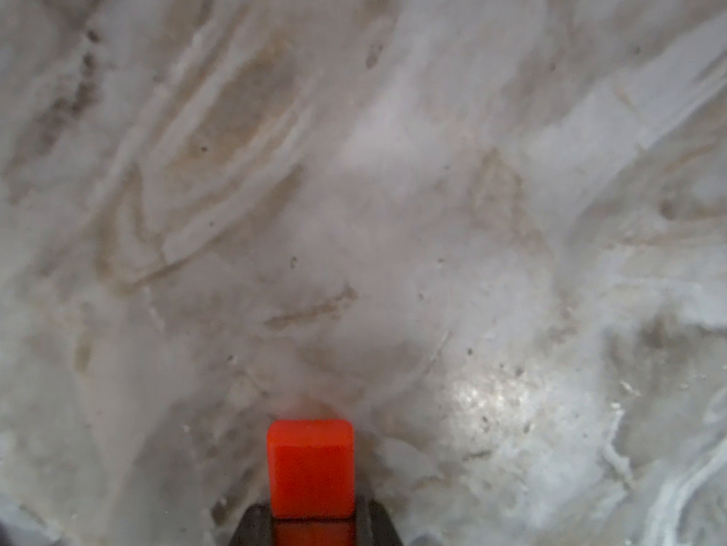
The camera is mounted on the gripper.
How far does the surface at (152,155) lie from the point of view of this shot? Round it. The camera is 0.07m from the surface at (152,155).
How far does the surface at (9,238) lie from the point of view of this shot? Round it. The camera is 0.07m from the surface at (9,238).
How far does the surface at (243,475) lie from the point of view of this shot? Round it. The camera is 0.09m from the surface at (243,475).
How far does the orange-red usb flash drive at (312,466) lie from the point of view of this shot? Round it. The camera is 0.08m from the orange-red usb flash drive at (312,466).
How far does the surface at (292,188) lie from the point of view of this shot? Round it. The camera is 0.08m from the surface at (292,188).
